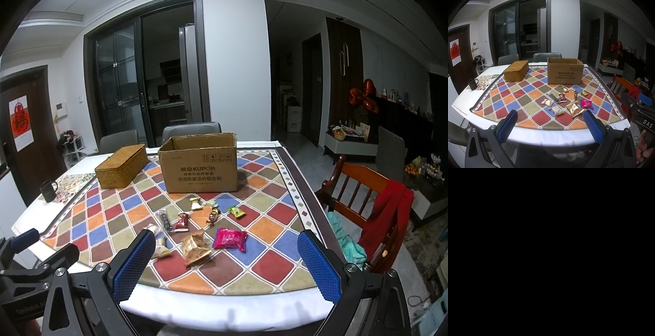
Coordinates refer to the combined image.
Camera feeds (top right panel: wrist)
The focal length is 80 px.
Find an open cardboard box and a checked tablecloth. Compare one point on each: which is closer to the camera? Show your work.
Open cardboard box: pixel (564, 72), depth: about 49.0 cm
Checked tablecloth: pixel (525, 98), depth: about 43.9 cm
Compare the depths: 43.9 < 49.0
Answer: checked tablecloth
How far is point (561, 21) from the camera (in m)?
1.15
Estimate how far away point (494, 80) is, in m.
0.63
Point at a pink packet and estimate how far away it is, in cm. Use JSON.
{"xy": [586, 104], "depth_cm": 36.6}
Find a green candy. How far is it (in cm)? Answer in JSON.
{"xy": [584, 93], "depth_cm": 45.5}
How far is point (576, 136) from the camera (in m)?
0.26
